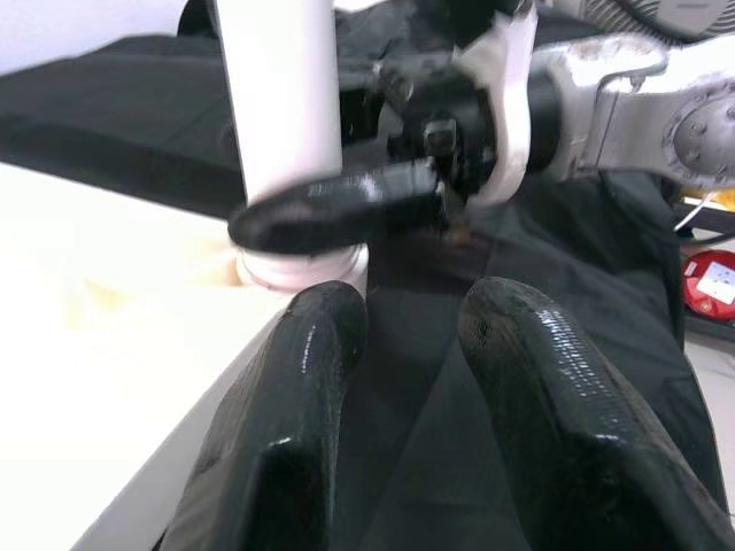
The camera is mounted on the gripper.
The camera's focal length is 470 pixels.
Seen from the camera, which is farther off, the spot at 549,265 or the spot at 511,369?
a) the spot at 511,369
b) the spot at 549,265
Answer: b
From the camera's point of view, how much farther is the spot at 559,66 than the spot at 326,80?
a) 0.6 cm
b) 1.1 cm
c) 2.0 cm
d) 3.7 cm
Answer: d
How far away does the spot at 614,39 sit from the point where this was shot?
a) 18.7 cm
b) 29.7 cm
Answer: a
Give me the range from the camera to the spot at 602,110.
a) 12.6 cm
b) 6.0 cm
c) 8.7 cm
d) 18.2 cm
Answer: d
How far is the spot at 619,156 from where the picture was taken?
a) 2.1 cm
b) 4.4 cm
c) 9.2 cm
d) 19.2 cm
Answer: d
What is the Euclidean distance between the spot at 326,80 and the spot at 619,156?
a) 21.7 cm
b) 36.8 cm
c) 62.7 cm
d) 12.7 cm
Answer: d
